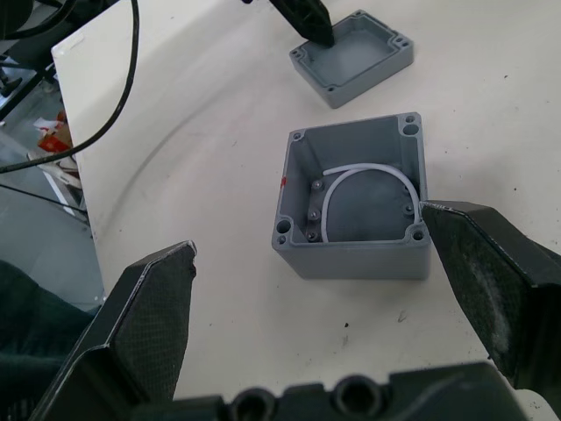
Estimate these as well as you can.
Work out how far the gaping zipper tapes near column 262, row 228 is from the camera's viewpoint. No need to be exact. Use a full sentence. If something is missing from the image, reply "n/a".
n/a

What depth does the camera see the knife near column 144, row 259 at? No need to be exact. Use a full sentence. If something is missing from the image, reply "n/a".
n/a

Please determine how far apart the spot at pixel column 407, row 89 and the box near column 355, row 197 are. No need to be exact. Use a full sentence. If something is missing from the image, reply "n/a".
Measured in 3D, the distance from the spot at pixel column 407, row 89 to the box near column 355, row 197 is 108 millimetres.

